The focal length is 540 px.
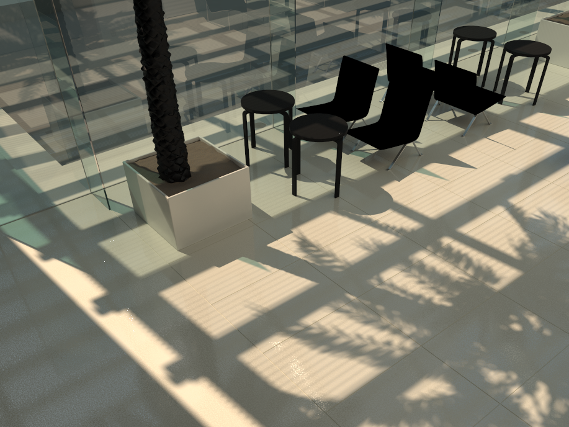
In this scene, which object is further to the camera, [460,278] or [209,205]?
[209,205]

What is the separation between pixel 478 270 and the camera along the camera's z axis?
550cm

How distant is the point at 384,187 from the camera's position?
689 centimetres

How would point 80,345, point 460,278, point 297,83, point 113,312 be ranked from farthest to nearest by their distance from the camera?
point 297,83, point 460,278, point 113,312, point 80,345

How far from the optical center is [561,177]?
277 inches

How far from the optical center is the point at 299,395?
419 centimetres

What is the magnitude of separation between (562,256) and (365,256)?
207cm

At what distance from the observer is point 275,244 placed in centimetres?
593

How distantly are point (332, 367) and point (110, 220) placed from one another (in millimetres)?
3326

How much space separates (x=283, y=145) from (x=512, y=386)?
4.72 meters

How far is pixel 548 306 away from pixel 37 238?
5.39 metres

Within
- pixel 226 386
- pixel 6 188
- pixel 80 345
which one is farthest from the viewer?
pixel 6 188

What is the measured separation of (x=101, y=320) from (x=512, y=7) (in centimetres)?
968

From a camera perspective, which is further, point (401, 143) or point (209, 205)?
point (401, 143)

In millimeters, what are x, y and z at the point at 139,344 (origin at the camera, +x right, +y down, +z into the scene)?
(-1295, 1156, 4702)

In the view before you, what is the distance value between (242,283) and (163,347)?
1.08 metres

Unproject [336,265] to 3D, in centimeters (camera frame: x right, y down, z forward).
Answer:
(53, 53, 561)

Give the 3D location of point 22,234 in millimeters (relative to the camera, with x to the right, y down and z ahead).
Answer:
(-2939, 240, 6167)

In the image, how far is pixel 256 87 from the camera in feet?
25.8

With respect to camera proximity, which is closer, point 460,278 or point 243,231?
point 460,278

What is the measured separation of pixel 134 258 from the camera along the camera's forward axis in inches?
227

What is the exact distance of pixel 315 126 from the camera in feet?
21.5

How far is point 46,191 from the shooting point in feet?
21.4
